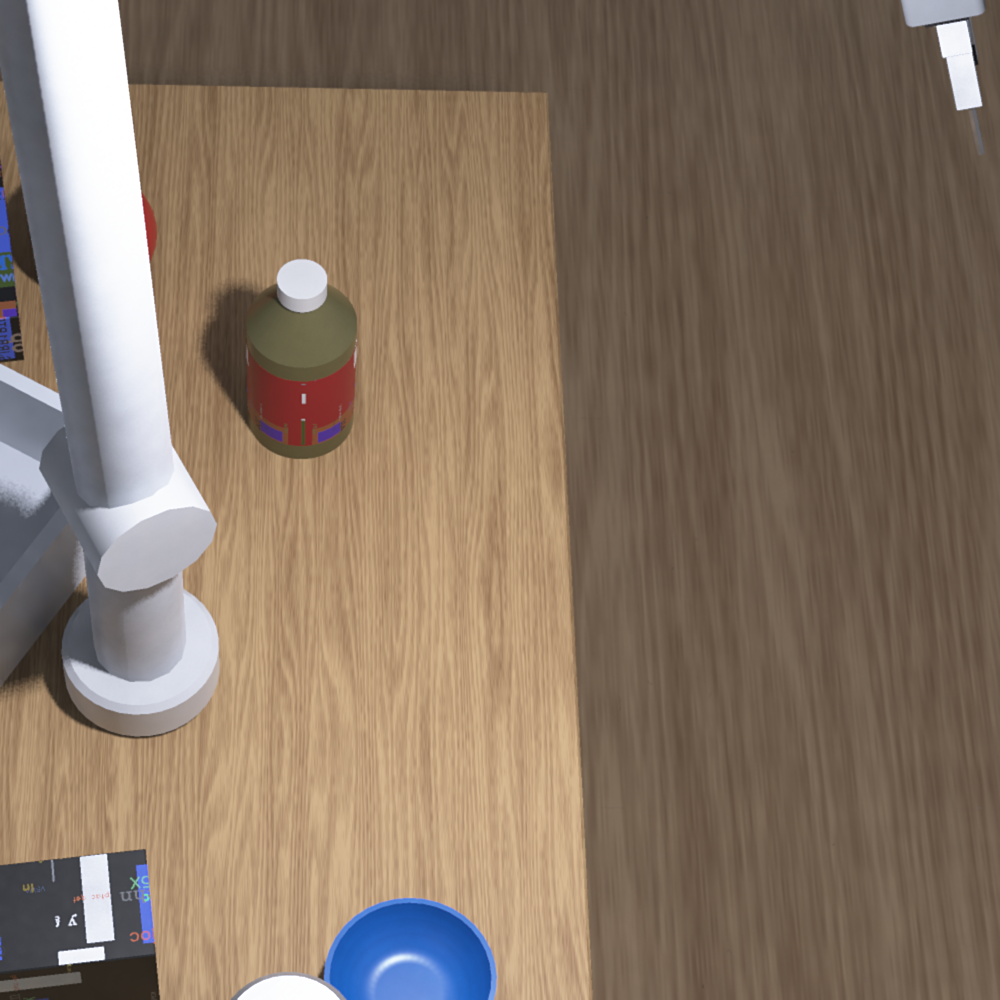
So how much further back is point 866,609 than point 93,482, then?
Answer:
Point 866,609 is farther by 98 cm.
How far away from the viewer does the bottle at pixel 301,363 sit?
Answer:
Depth: 171 cm.
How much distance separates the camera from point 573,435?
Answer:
About 255 cm from the camera.
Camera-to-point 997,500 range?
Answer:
Close to 254 cm.
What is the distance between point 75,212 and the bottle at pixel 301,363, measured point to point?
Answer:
I get 43 cm.
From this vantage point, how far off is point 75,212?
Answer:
Around 129 cm.
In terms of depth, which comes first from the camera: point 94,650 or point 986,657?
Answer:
Point 94,650 is closer to the camera.
